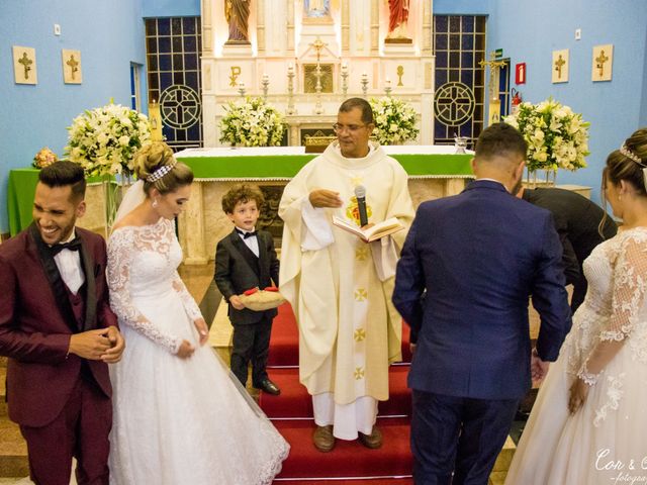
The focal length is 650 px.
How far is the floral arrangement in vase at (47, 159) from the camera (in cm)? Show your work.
Endpoints: (32, 166), (55, 153)
Actual size: about 32.0 cm
Size in the image = sqrt((55 - 32)^2 + (166 - 153)^2) = 26 px
Depth = focal length * actual size / size in the image = 650 * 32.0 / 26 = 800.0 cm
